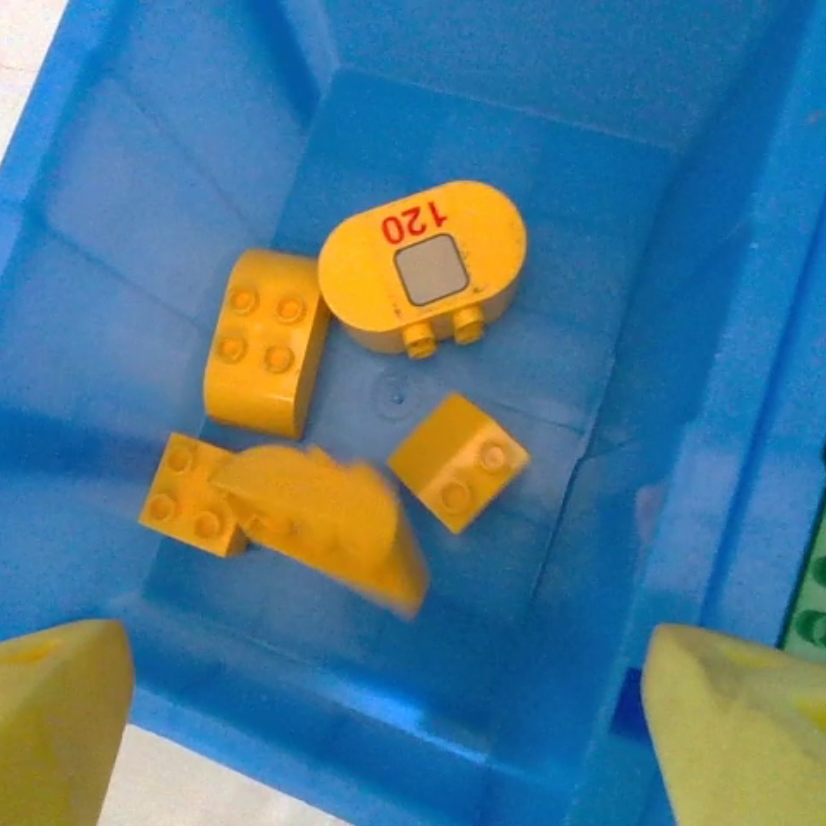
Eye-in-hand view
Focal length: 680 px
Would you say the tray near column 57, row 310 is left or right of the gripper?
Left, I think.
What is the depth gap between the gripper fingertips and the tray near column 57, row 310, along the approach direction only? Give it in cm.
I'd say 7.7 cm.
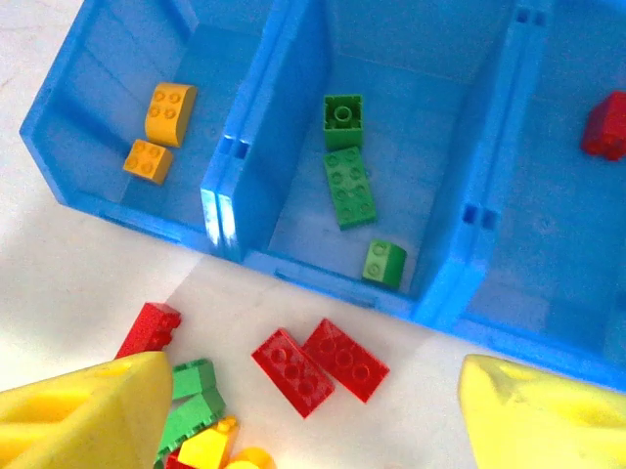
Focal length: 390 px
Would you say the red lego is left or right of the gripper?
Right, I think.
What is the depth gap between the gripper fingertips and the red lego, along the approach direction only? Give it in cm.
I'd say 24.1 cm.
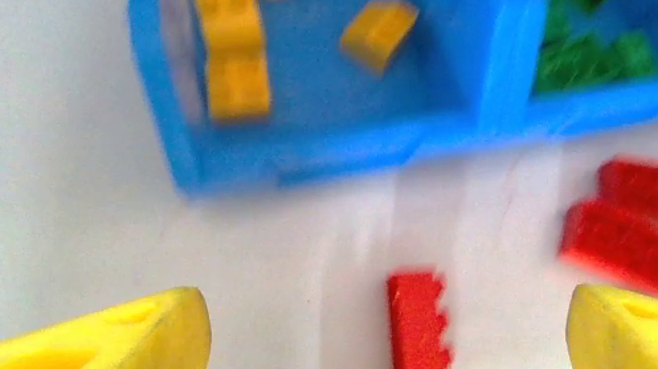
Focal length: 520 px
Would you say the tray near column 352, row 144 is left or right of the gripper?
Left, I think.
What is the depth gap between the gripper fingertips and the tray near column 352, row 144, along the approach direction only? Give it in cm.
I'd say 14.4 cm.
